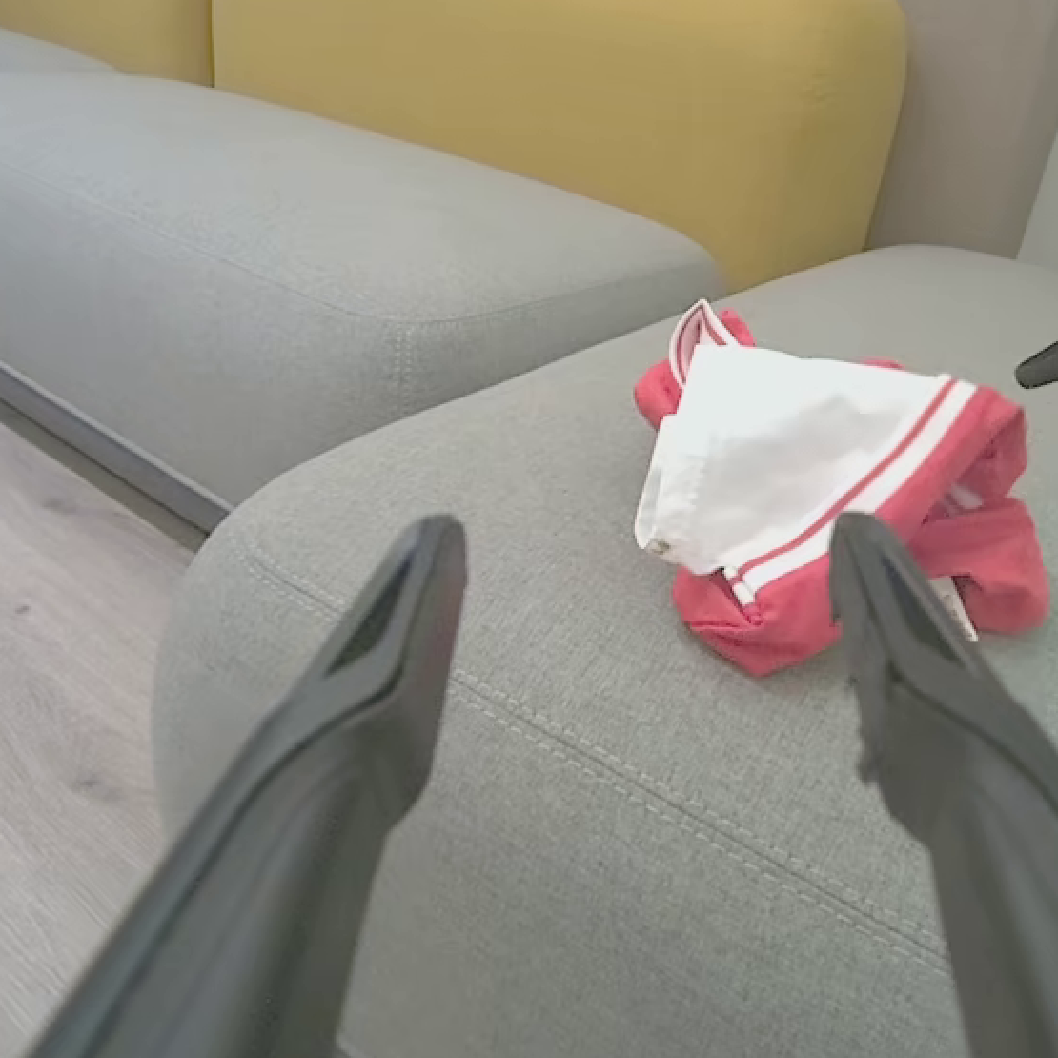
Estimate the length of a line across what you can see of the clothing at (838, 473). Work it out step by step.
Physical size ~ 17.3 cm
Edge pixels: (639, 501), (1024, 448)
Apparent size = sqrt((1024 - 639)**2 + (501 - 448)**2) = 389 px
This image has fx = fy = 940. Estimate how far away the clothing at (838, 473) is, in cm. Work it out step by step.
Depth = focal length * physical size / apparent size = 940 * 17.3 / 389 = 41.8 cm
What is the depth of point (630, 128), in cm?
121.3
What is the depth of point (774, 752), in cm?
35.1
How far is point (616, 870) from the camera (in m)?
0.336
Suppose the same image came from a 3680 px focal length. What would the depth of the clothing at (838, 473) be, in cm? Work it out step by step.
Depth = focal length * physical size / apparent size = 3680 * 17.3 / 389 = 163.7 cm
